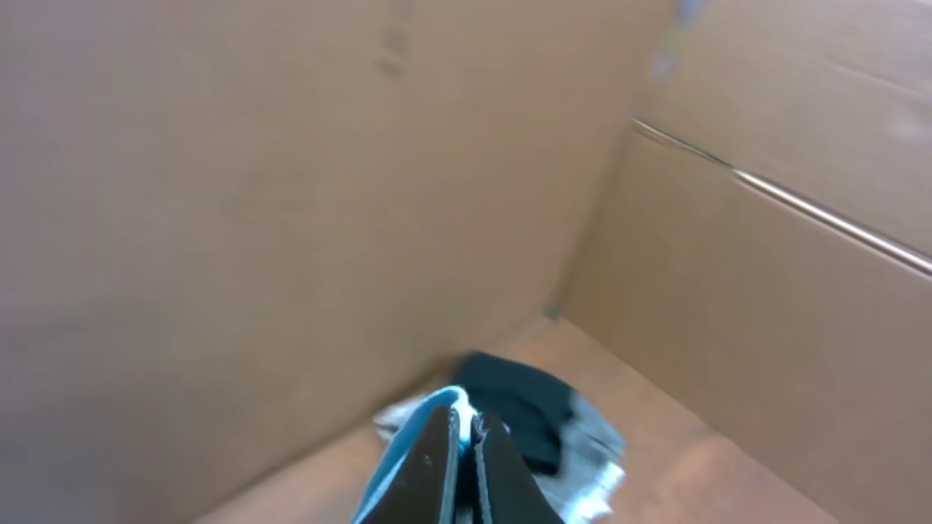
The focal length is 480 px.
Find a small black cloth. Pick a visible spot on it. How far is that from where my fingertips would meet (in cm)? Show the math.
Where the fingertips would meet: pixel (462, 430), depth ≈ 9.5 cm
Small black cloth: pixel (519, 393), depth ≈ 71.1 cm
Ahead = object depth − fingertip depth = 71.1 − 9.5 = 61.6 cm
Right of the fingertips ≈ 7.9 cm
Down from the fingertips ≈ 16.2 cm
Straight-line distance = √(ahead² + right² + down²) = √(61.6² + 7.9² + 16.2²) = 64.2 cm
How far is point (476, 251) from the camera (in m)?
0.711
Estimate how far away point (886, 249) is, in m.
0.700
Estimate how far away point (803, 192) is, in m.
0.752
